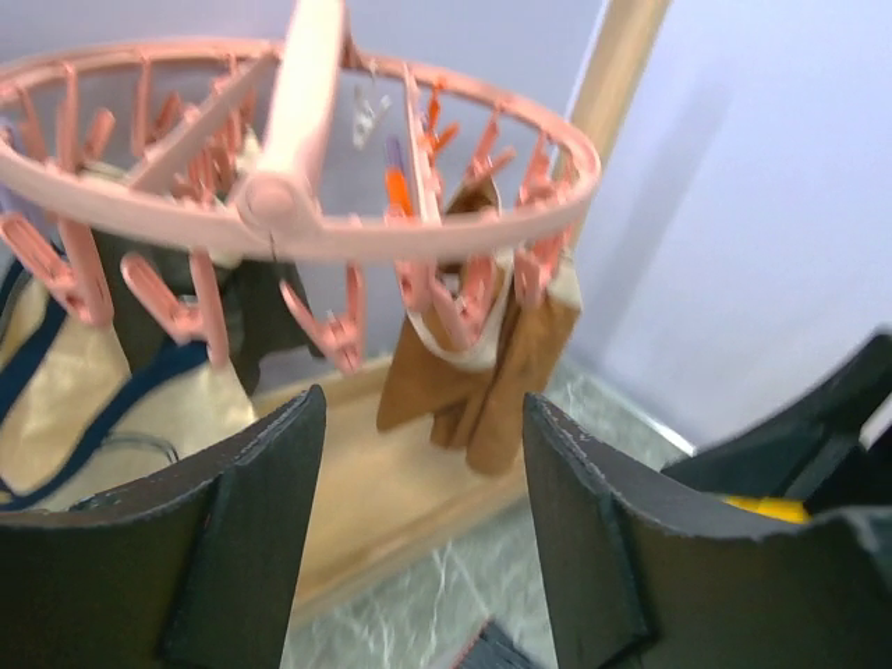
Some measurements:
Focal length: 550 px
lateral correction for the pink peg @ (x=187, y=321):
Left
remaining stroke from the fingertips to the pink peg @ (x=187, y=321):
3 inches
